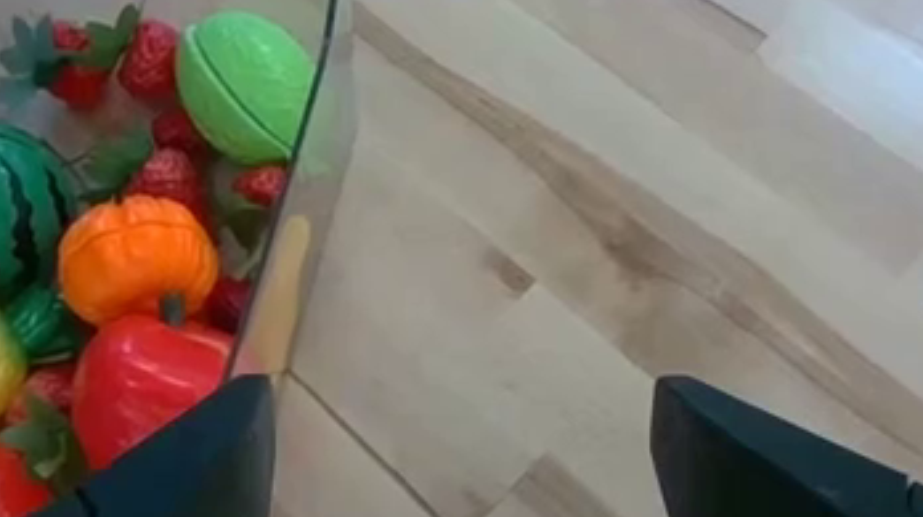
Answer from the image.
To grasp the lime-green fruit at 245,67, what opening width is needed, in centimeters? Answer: The lime-green fruit at 245,67: about 5.0 cm.
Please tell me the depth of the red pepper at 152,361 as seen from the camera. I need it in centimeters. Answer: Roughly 25.9 cm from the viewpoint.
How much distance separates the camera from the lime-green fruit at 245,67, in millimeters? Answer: Approximately 310 mm.
